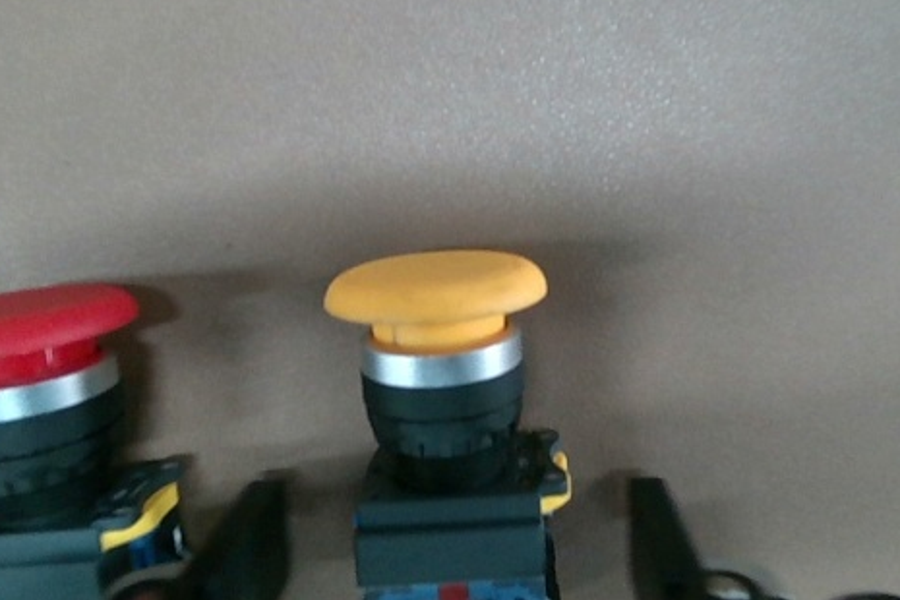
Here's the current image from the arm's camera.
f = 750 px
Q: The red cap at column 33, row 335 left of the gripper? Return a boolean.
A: true
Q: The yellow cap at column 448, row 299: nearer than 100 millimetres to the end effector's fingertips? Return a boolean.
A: true
